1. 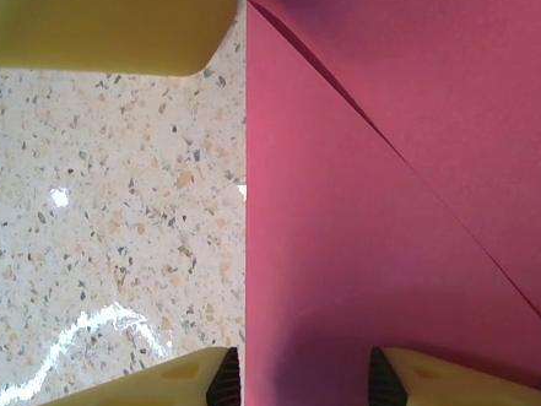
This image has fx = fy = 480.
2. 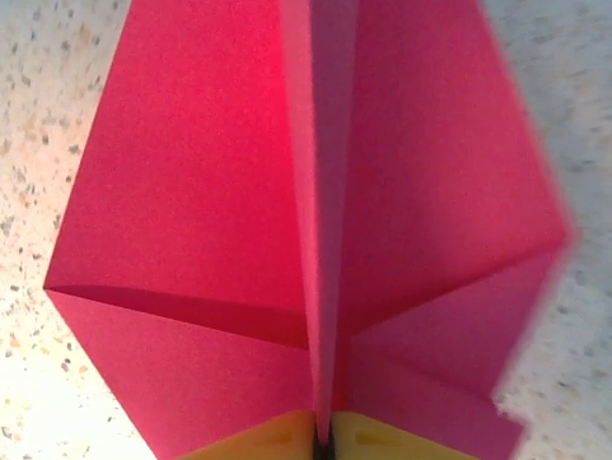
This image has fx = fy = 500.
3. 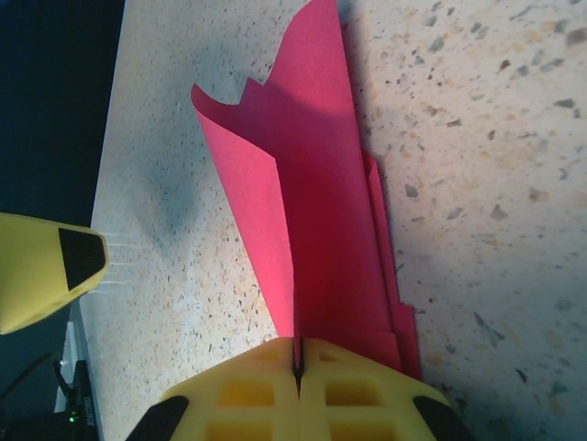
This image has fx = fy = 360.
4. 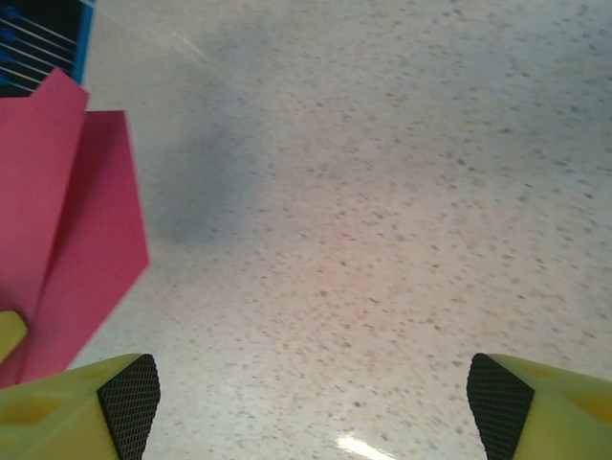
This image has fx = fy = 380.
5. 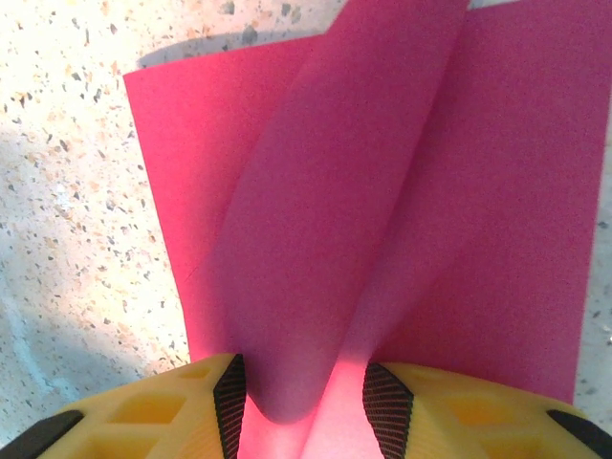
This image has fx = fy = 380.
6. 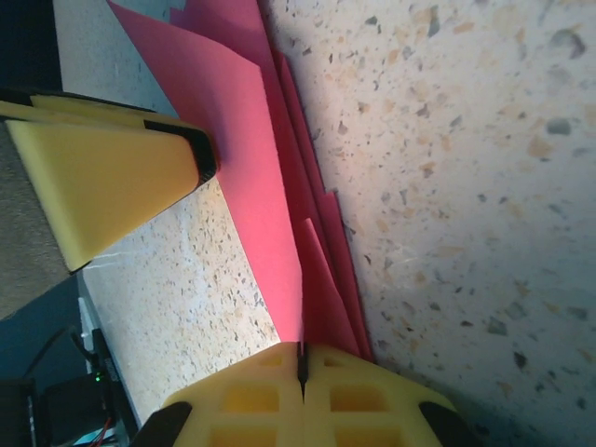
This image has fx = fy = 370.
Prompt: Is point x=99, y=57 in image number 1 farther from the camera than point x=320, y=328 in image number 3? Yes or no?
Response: No.

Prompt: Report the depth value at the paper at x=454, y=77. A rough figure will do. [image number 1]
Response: ~83 millimeters.

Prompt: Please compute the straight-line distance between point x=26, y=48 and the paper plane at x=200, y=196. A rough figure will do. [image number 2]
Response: ~85 millimeters.

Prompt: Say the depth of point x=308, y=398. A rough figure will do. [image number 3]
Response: ~62 millimeters.

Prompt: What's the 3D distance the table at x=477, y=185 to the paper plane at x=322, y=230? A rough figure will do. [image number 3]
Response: ~42 millimeters.

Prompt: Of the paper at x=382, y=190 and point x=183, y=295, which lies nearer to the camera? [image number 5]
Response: The paper at x=382, y=190.

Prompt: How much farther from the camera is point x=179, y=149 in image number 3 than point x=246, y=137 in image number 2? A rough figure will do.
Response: 130 millimeters.

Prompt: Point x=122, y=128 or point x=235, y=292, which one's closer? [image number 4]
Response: Point x=122, y=128.

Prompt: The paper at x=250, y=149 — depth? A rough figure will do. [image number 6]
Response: ~105 millimeters.

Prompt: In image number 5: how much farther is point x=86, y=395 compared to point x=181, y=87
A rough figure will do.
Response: ~65 millimeters.

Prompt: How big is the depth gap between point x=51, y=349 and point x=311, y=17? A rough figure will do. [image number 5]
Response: ~79 millimeters.

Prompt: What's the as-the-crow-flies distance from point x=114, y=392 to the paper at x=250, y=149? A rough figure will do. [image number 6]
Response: ~402 millimeters.

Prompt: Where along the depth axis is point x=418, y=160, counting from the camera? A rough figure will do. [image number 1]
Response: ~87 millimeters.

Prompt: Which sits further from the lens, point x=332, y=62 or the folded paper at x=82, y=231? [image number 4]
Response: Point x=332, y=62.

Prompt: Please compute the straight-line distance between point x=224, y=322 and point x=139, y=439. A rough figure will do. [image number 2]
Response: ~62 millimeters.

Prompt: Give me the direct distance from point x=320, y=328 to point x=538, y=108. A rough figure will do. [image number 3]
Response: ~72 millimeters.

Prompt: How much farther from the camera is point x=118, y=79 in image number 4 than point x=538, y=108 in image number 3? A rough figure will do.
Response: 460 millimeters.

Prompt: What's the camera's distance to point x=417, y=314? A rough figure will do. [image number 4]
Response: ~221 millimeters.

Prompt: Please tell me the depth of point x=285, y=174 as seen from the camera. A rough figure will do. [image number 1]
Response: ~103 millimeters.

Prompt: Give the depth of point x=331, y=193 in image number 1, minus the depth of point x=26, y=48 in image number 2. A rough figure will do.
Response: -49 millimeters.

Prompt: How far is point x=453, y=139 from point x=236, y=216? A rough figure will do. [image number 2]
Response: ~50 millimeters.

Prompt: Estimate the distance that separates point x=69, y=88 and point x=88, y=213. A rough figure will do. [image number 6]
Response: ~467 millimeters.

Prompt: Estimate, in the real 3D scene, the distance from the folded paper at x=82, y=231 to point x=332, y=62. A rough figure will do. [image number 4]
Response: ~211 millimeters.

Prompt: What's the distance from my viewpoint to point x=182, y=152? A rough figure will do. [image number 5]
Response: ~90 millimeters.

